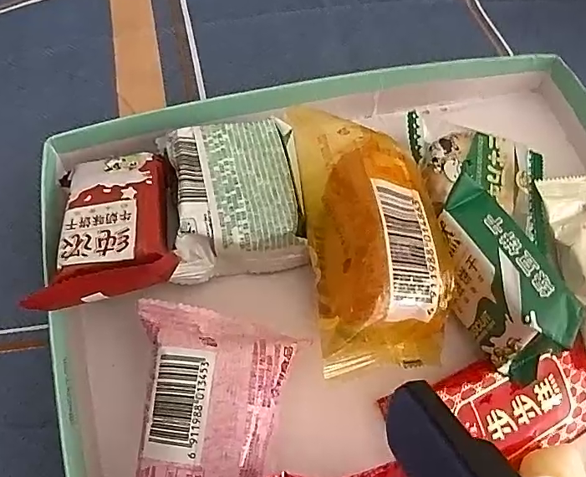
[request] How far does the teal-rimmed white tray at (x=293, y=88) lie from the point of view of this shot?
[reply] 9.1 inches, roughly.
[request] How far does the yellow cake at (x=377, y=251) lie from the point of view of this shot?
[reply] 6.7 inches, roughly.
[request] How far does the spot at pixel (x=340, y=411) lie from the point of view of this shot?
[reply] 7.8 inches, roughly.
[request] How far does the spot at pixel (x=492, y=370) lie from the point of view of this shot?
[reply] 7.8 inches, roughly.
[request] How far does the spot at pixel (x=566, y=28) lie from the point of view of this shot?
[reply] 12.7 inches, roughly.
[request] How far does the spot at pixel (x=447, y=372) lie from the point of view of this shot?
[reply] 8.1 inches, roughly.
